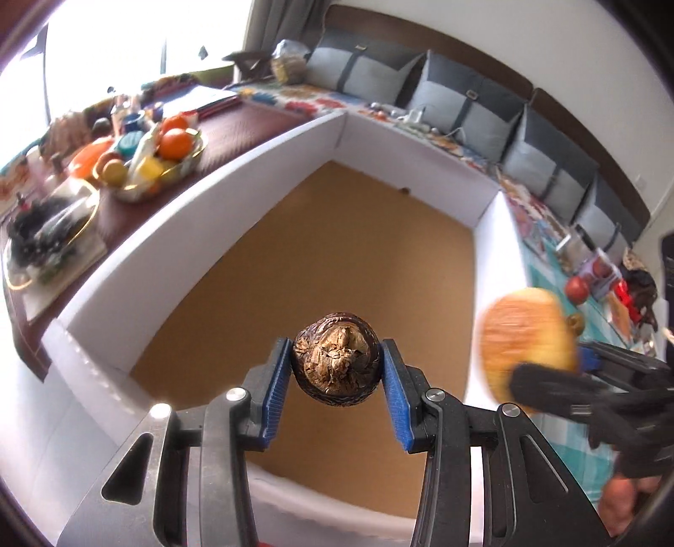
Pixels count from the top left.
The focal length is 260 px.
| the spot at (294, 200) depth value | 0.33 m |
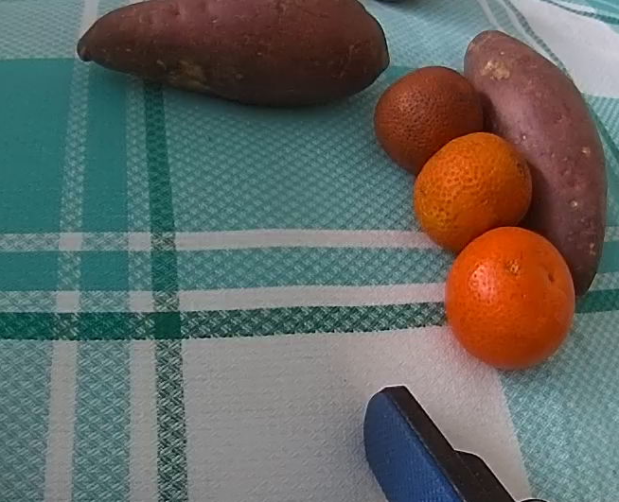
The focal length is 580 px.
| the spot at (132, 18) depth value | 0.15 m |
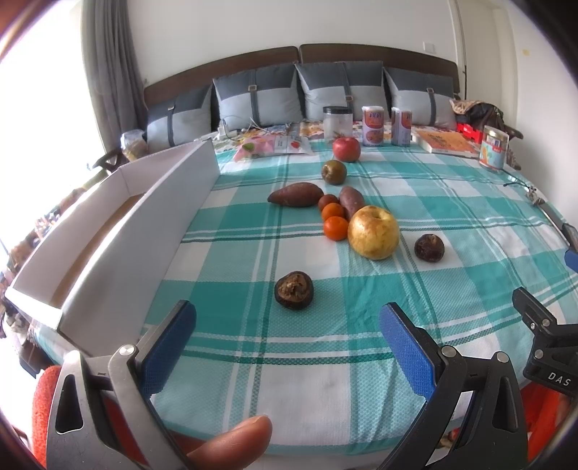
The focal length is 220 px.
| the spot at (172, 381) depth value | 0.16 m |
